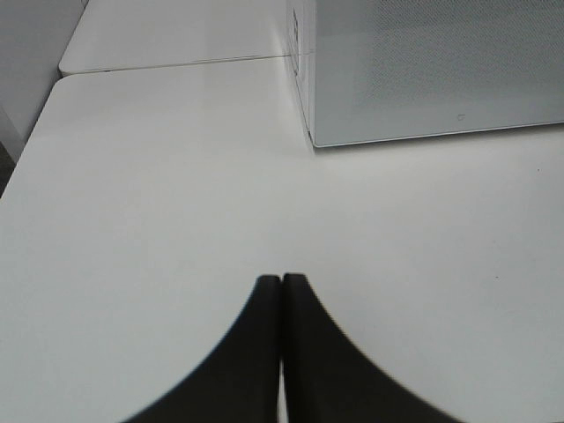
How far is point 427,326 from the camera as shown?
341 mm

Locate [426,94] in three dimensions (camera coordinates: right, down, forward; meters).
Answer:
(0.141, -0.094, 0.422)

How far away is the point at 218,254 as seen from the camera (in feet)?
1.306

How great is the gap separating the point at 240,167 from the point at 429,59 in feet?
0.707

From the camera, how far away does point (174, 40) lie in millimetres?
664

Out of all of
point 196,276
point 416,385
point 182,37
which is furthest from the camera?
point 182,37

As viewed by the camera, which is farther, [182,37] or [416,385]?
[182,37]

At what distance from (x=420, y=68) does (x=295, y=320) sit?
36.0cm

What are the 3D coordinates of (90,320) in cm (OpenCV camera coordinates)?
(-15.7, 10.6, 36.2)

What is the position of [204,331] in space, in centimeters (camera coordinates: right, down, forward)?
(-6.0, 11.1, 34.9)

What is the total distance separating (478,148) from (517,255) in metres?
0.135

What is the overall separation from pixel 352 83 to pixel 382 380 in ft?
1.192

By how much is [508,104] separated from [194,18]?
1.617 ft

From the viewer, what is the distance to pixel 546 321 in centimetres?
33.8

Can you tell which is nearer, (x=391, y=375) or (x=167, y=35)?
(x=391, y=375)

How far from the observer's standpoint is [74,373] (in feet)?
1.091

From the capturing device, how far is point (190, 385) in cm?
6.8

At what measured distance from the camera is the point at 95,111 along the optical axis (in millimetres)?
557

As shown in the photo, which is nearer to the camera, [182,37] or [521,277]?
[521,277]

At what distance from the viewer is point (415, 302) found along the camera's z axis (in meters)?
0.355

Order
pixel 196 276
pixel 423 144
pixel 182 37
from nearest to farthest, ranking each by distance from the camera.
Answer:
pixel 196 276 → pixel 423 144 → pixel 182 37

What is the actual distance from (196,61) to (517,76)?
40.8 cm

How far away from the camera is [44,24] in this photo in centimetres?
60.4
